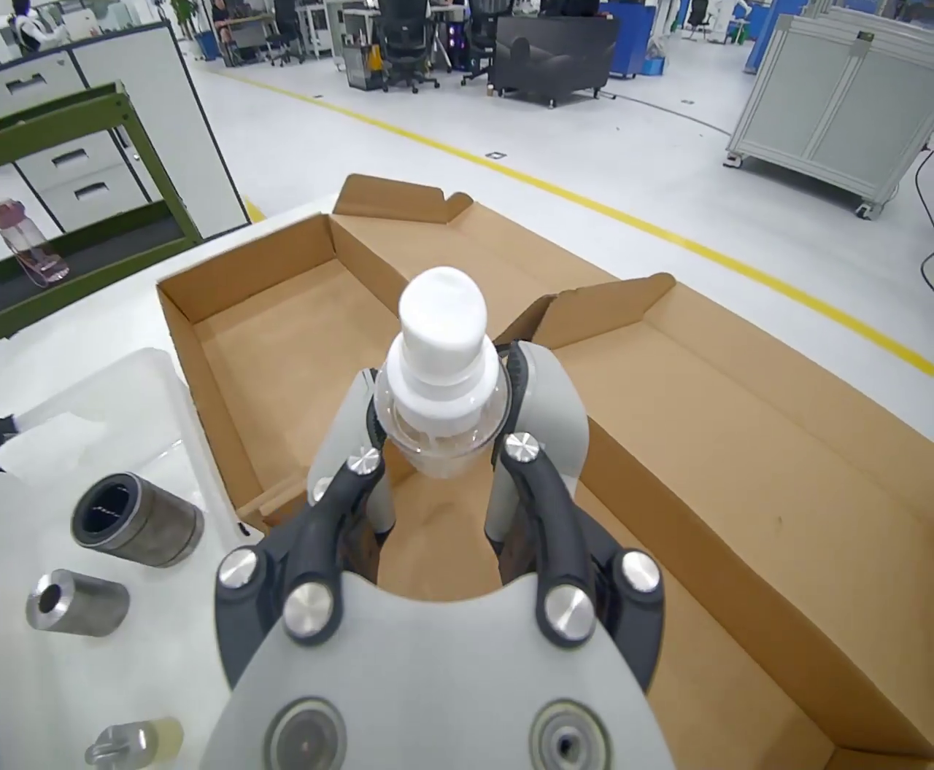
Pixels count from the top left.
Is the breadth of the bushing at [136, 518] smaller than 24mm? no
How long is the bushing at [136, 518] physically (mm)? The physical length of the bushing at [136, 518] comes to roughly 83mm.
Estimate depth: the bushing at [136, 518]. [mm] The camera's distance to the bushing at [136, 518] comes out to 217mm.
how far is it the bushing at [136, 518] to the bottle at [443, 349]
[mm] Measured point to point, the bushing at [136, 518] and the bottle at [443, 349] are 269mm apart.
